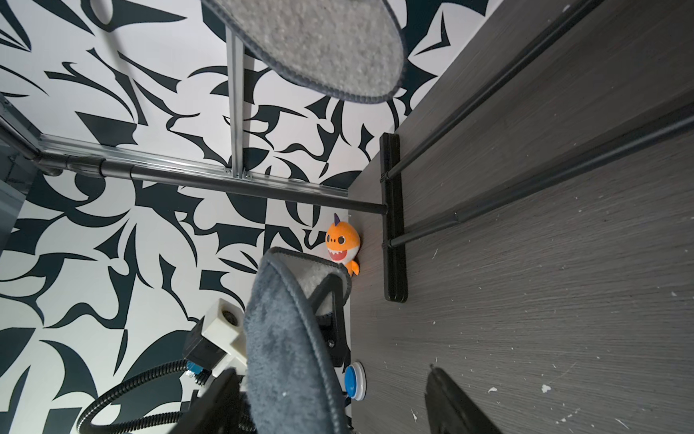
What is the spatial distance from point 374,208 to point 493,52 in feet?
1.081

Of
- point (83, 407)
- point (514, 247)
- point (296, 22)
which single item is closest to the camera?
point (296, 22)

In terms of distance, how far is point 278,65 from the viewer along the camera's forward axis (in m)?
0.154

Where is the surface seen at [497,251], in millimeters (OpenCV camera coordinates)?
(211, 45, 384)

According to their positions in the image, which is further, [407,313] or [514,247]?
[407,313]

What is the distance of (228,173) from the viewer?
2.939ft

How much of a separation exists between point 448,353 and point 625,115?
0.362 meters

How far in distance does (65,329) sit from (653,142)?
1087 millimetres

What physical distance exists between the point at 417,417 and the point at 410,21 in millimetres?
677

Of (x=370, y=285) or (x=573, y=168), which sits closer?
(x=573, y=168)

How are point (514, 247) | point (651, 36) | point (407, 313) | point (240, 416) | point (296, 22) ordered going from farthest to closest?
point (407, 313)
point (514, 247)
point (651, 36)
point (296, 22)
point (240, 416)

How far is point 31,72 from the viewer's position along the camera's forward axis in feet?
1.828

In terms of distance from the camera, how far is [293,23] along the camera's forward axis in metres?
0.153

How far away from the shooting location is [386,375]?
1.999 ft

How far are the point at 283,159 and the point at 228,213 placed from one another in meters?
0.249

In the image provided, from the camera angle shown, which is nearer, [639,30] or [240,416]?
[240,416]

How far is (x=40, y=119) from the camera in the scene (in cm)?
68.2

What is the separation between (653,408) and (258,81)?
729 millimetres

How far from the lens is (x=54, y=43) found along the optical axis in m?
0.504

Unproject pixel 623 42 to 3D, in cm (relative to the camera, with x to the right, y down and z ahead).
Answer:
(27.3, -16.1, 28.4)

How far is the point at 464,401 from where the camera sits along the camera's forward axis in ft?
0.246

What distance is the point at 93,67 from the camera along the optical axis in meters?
0.552

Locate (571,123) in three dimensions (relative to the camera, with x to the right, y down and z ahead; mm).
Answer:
(253, -98, 317)
